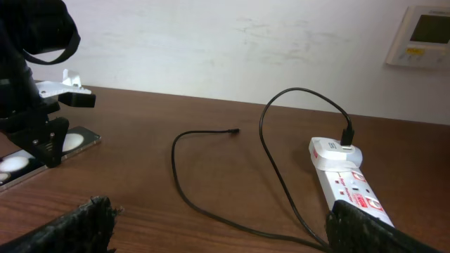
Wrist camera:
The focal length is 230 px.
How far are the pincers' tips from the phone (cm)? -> Estimated at 38.9 cm.
